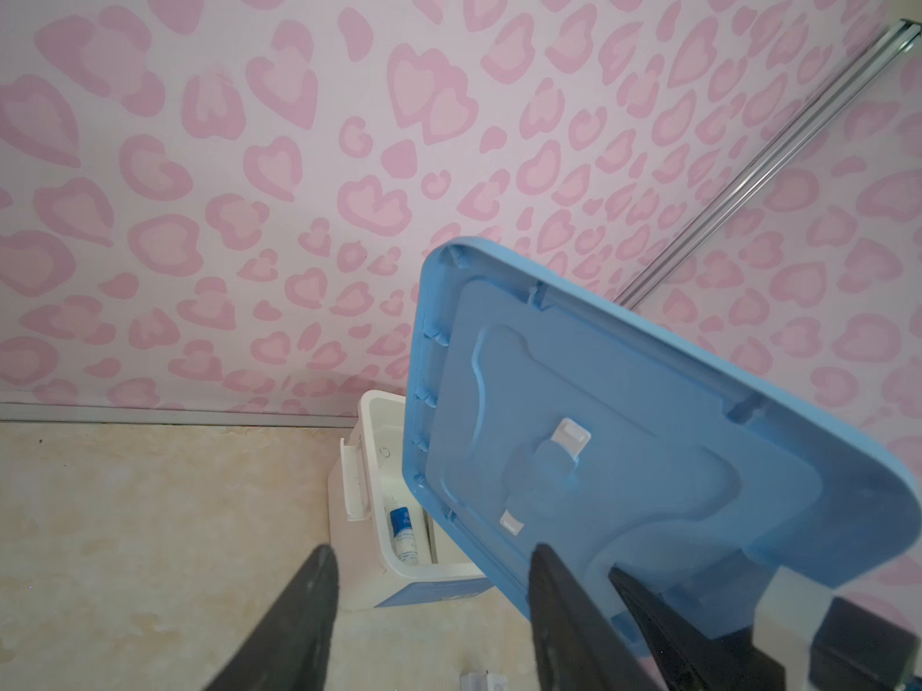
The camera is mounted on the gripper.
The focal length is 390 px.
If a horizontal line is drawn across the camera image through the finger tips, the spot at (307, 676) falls below it.
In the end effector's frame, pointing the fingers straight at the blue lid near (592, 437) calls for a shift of 4.0 in right and 2.6 in down.
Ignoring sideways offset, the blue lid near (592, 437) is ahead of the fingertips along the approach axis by 4.9 in.
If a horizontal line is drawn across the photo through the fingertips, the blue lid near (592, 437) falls above it.
